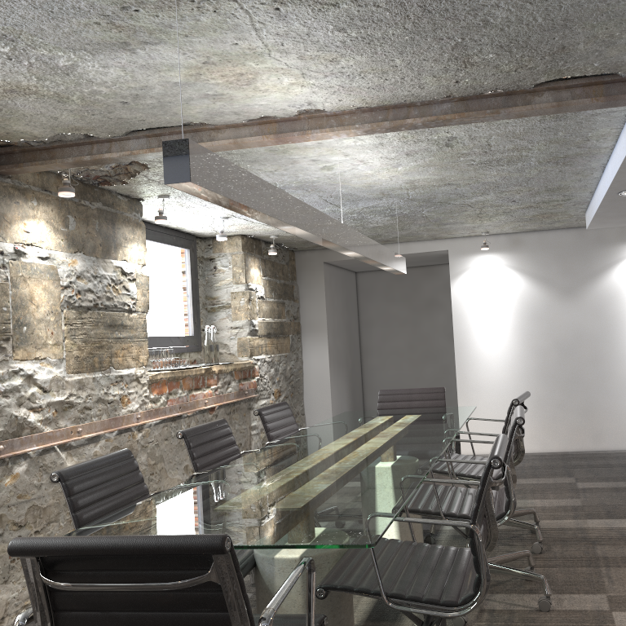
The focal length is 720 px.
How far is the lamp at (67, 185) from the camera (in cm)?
353.4
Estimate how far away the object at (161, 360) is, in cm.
487.9
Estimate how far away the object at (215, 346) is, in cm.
557.9
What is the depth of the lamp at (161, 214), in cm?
442.8
